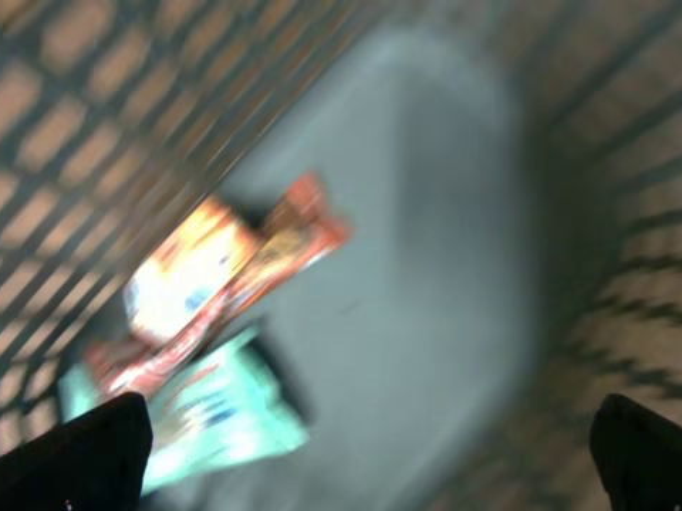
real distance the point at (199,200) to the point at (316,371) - 0.137 m
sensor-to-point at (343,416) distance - 0.305 m
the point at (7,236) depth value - 0.212 m
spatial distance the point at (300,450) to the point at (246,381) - 0.059 m
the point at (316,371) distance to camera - 0.309 m
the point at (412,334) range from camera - 0.307 m
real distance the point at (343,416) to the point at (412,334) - 0.071 m
